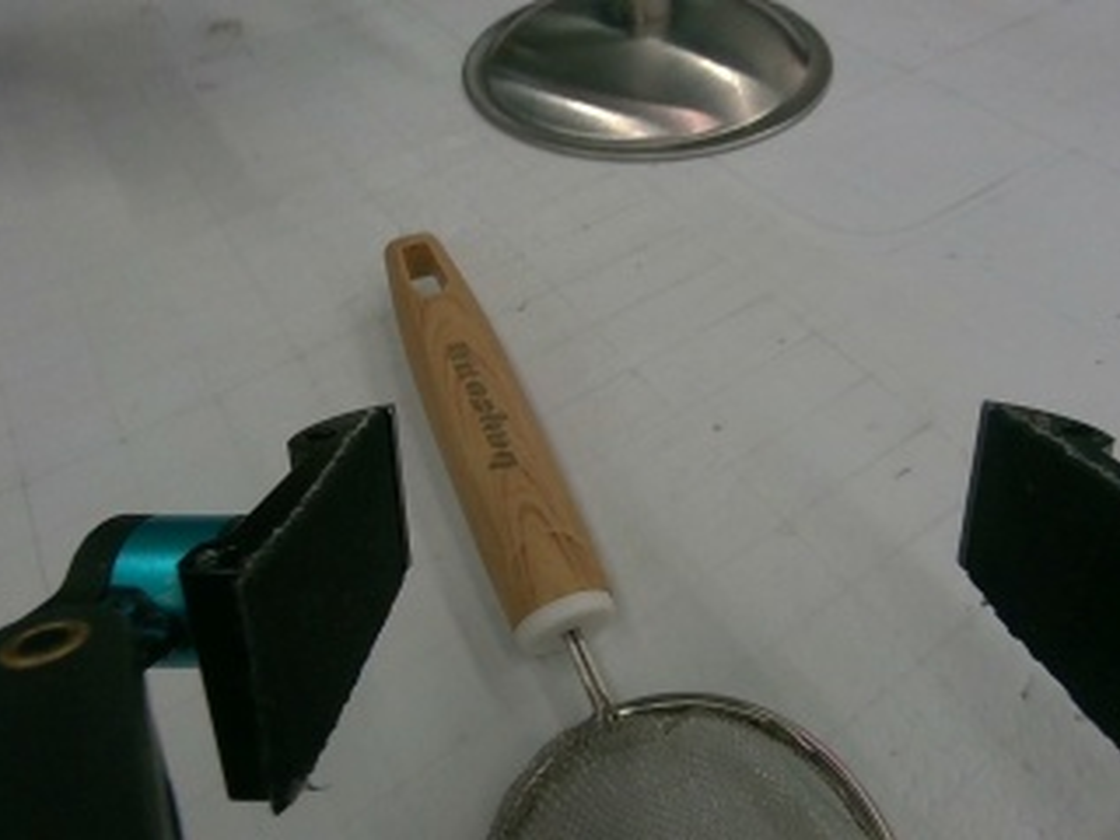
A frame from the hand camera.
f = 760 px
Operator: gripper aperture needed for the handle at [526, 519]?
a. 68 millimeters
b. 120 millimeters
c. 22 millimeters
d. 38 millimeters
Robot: c. 22 millimeters
